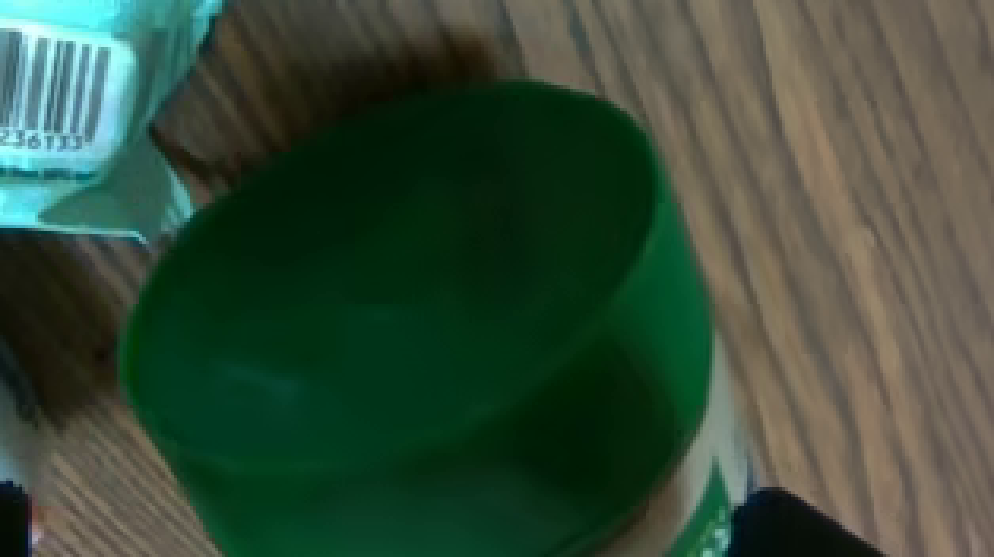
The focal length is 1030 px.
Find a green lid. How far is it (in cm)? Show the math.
Position in the image: (416, 352)
Endpoints: (182, 481), (683, 231)
Size in the image = sqrt((683 - 182)**2 + (481 - 231)**2) = 560 px
Actual size ~ 6.0 cm
Depth = focal length * actual size / size in the image = 1030 * 6.0 / 560 = 11.0 cm
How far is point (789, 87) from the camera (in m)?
0.164
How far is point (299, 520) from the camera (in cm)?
10.3
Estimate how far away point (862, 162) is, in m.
0.175
